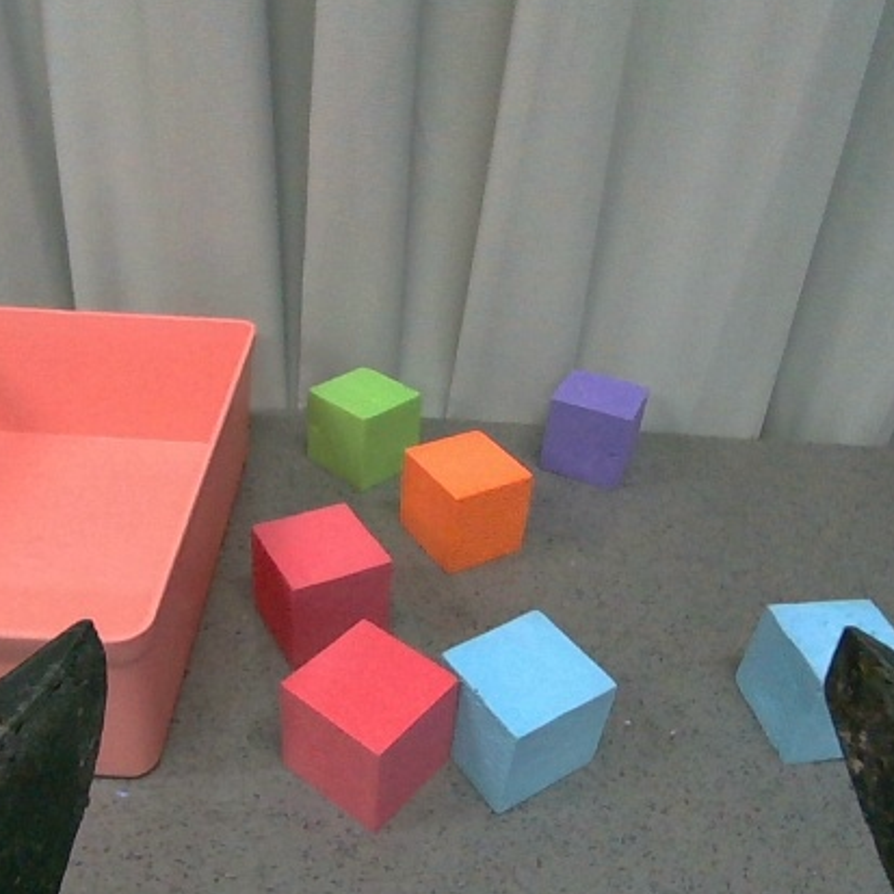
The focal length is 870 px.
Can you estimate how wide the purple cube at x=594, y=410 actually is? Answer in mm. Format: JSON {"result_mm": 65}
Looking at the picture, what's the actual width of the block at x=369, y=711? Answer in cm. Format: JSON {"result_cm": 8.4}
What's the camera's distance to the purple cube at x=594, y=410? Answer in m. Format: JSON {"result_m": 0.633}
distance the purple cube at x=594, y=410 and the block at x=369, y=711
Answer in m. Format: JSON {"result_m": 0.336}
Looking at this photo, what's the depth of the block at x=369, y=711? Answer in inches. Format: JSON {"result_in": 15.2}
